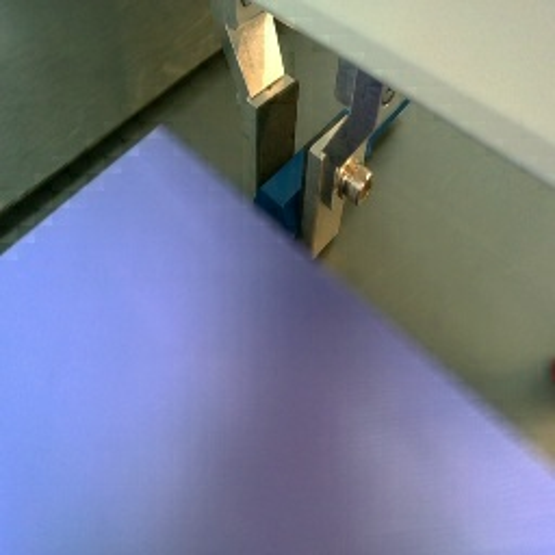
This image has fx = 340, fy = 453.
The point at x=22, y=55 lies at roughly 6.0 inches from the camera.
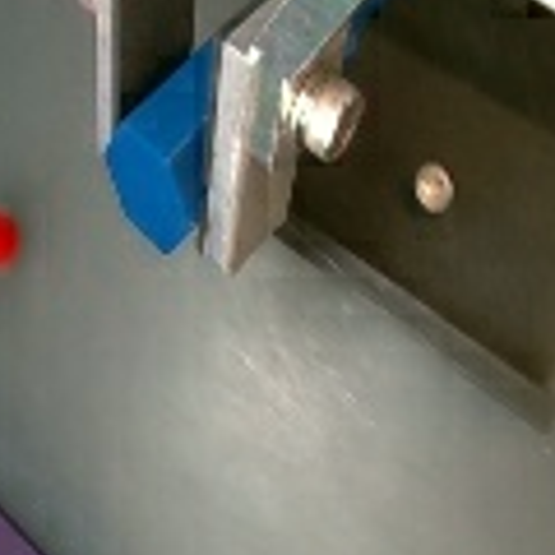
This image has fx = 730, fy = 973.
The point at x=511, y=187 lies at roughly 9.0 inches from the camera.
